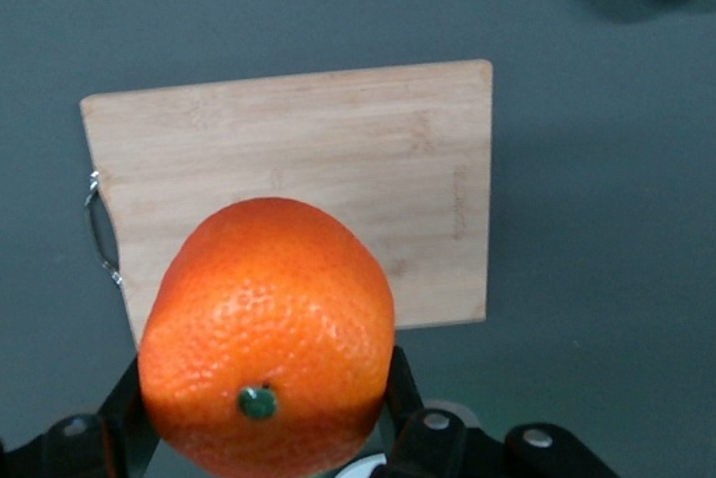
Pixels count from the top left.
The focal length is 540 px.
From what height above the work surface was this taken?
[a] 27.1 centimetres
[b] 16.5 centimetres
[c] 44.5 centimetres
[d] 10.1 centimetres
c
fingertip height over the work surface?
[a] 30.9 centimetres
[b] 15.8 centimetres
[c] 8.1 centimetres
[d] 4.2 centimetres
a
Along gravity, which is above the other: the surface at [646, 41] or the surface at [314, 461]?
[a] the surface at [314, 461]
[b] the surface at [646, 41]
a
